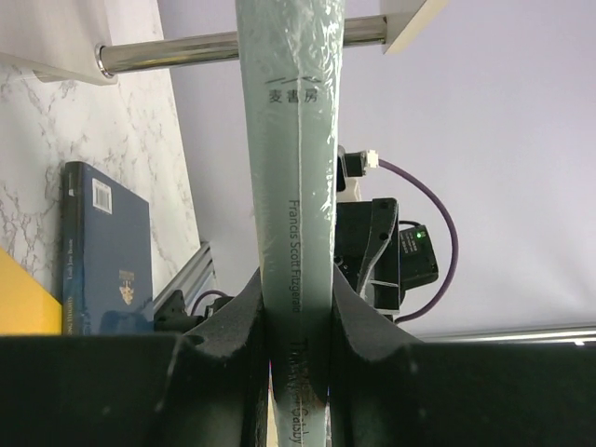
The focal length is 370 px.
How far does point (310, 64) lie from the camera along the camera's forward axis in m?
0.07

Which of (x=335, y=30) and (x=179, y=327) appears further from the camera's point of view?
(x=179, y=327)

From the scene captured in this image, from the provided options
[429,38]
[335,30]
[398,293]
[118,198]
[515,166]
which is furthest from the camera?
[515,166]

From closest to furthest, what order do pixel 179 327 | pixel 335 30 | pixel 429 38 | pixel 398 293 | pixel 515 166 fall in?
pixel 335 30 < pixel 398 293 < pixel 179 327 < pixel 429 38 < pixel 515 166

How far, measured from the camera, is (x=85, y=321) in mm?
330

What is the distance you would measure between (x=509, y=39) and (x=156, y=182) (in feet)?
2.26

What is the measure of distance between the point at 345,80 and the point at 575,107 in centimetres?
45.8

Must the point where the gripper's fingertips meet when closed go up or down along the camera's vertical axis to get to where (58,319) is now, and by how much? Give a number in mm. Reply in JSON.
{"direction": "down", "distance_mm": 67}

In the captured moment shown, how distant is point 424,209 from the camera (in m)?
0.79

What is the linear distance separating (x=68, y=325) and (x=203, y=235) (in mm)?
493

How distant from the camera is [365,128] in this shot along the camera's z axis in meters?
0.73

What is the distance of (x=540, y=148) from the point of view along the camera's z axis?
0.74 metres

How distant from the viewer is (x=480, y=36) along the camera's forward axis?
676mm

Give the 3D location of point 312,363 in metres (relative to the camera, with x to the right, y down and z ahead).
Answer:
(0.003, 0.039, 0.101)

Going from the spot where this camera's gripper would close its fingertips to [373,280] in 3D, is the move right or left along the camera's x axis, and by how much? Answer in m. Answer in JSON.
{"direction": "right", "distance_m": 0.059}

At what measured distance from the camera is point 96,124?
0.43 metres

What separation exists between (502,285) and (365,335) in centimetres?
88.5

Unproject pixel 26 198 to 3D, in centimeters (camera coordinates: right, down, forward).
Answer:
(-24.6, -2.4, 32.0)

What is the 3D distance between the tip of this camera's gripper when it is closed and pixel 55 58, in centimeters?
27.5

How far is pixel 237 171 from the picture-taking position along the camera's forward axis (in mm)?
771

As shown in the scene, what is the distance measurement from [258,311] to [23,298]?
29.5cm

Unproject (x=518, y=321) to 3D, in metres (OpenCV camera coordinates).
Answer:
(0.514, 0.231, 0.864)

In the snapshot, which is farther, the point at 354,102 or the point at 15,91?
the point at 354,102

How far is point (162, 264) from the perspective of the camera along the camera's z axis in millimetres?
580

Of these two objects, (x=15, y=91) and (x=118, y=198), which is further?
(x=118, y=198)

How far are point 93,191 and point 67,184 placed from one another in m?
0.02

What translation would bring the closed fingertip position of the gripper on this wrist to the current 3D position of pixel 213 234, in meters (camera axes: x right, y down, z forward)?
(-0.199, 0.001, 0.667)
